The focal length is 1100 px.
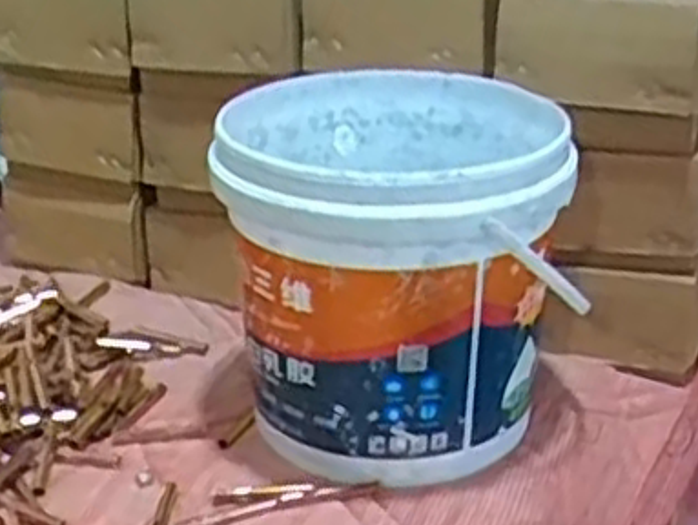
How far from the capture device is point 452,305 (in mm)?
588

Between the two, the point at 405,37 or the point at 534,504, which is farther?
the point at 405,37

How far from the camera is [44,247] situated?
35.71 inches

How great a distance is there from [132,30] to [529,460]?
0.418 m

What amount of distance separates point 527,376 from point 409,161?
0.176 metres

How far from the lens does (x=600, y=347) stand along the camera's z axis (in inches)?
30.38

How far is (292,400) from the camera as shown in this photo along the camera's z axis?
0.639 meters

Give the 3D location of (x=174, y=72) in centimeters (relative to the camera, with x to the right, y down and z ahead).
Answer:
(-12.4, -13.6, 79.1)

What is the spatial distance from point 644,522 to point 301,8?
0.408 m

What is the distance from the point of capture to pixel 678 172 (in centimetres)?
73.2

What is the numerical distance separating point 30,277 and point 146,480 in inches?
12.35

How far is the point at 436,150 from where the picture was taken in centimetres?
73.9

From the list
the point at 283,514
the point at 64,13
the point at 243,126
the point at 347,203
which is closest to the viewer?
the point at 347,203

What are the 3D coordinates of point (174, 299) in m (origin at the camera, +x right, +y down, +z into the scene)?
(-0.135, 0.029, 0.858)

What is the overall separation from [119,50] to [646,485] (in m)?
0.482

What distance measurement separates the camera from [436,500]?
618 mm

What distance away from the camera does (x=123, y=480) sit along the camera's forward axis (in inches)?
25.55

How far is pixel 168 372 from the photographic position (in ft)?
2.488

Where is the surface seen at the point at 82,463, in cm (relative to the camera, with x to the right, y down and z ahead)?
(-15.7, 11.9, 66.1)

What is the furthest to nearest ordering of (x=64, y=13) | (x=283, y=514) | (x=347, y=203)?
(x=64, y=13) → (x=283, y=514) → (x=347, y=203)

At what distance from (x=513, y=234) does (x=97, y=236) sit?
16.59 inches

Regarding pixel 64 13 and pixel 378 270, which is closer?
pixel 378 270
